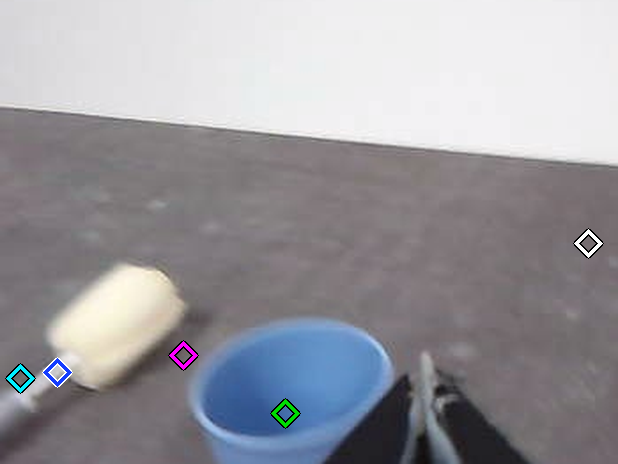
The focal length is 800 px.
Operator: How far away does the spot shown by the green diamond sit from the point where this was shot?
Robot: approximately 36.6 centimetres
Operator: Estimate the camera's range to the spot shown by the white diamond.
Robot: approximately 61.1 centimetres
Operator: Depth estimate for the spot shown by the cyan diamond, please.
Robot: approximately 54.6 centimetres
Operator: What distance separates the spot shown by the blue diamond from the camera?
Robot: approximately 50.8 centimetres
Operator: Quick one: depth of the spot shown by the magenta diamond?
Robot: approximately 54.7 centimetres
